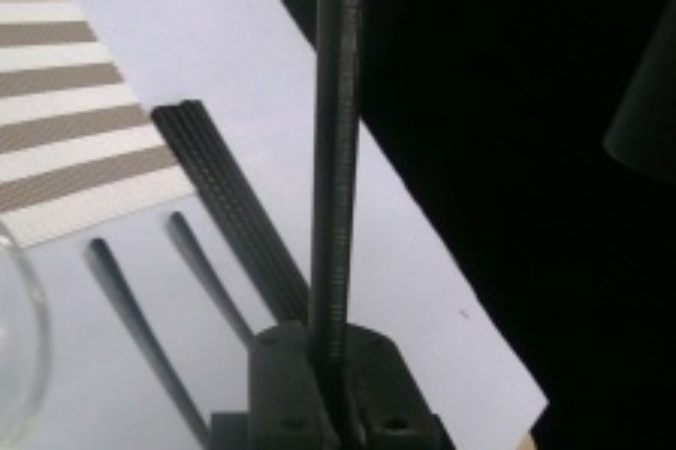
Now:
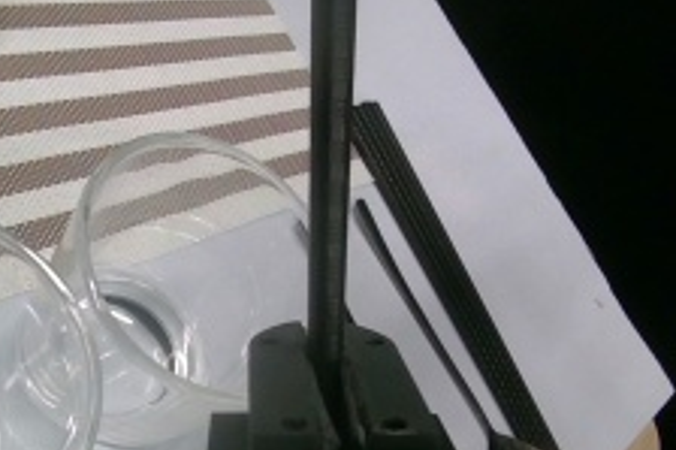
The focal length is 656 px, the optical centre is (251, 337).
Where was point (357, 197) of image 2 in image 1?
[172, 211]
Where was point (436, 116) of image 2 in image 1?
[274, 116]
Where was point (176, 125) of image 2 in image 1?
out of view
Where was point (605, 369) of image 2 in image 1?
[473, 386]
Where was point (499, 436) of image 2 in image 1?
out of view
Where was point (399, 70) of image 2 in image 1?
[229, 66]
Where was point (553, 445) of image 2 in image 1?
out of view
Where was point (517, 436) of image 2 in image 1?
out of view
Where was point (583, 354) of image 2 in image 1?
[449, 372]
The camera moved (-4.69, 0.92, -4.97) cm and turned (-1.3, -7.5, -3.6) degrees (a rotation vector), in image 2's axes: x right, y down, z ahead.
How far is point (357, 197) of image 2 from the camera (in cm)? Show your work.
Match in image 1: (172, 211)
Lens distortion: small
Without the rotation = (172, 211) rotated by (1.3, 7.5, 3.6) degrees = (267, 194)
Shift in x = 267 - 357 = -90 px
Pixels from centre = 267 - 251 = 16 px
Depth = (focal length * move right - pixels from centre * move ahead) / shift = (656 * (-4.69) - 16 * (-4.97)) / (-90) = (-3076.64 - (-79.52)) / (-90) = -2997.12 / (-90) = 33.3 cm
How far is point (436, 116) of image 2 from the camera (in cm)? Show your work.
Match in image 1: (274, 116)
Lens distortion: small
Without the rotation = (274, 116) rotated by (1.3, 7.5, 3.6) degrees = (376, 101)
Shift in x = 376 - 436 = -60 px
Pixels from centre = 376 - 251 = 125 px
Depth = (focal length * move right - pixels from centre * move ahead) / shift = (656 * (-4.69) - 125 * (-4.97)) / (-60) = (-3076.64 - (-621.25)) / (-60) = -2455.39 / (-60) = 40.9 cm
